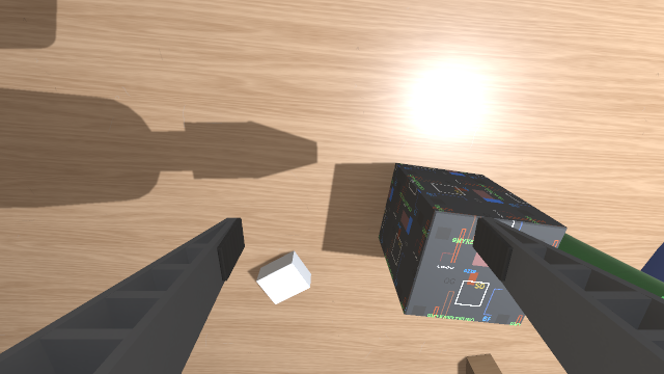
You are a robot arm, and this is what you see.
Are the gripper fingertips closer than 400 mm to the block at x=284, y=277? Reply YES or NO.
YES
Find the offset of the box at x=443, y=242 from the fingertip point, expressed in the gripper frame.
right: 51 mm; down: 27 mm; forward: 36 mm
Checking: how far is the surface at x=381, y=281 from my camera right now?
288 mm
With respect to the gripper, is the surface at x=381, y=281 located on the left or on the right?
right
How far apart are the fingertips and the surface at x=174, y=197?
197 mm
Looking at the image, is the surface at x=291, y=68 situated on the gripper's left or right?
left
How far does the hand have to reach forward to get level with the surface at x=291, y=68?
128 mm
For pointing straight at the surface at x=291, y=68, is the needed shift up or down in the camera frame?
up
